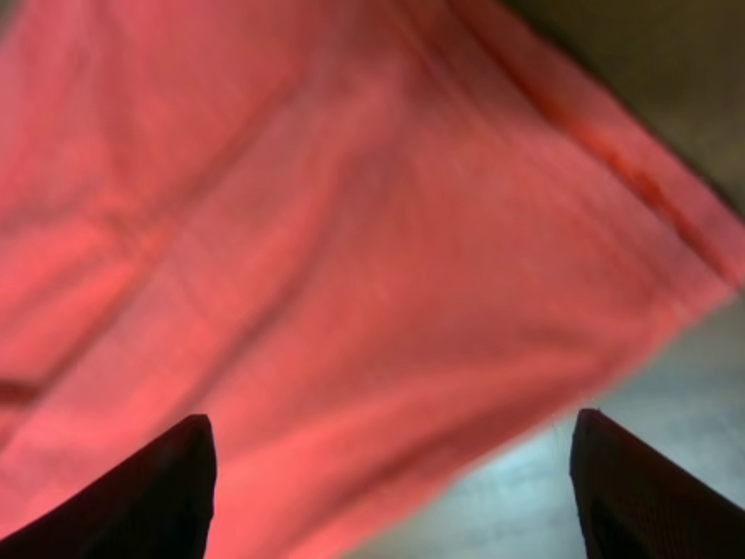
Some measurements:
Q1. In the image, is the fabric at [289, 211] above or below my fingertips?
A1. Above.

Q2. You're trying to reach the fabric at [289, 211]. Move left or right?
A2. Left.

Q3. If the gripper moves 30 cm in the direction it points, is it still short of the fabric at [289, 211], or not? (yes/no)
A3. No.

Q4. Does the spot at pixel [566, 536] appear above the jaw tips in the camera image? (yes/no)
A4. No.

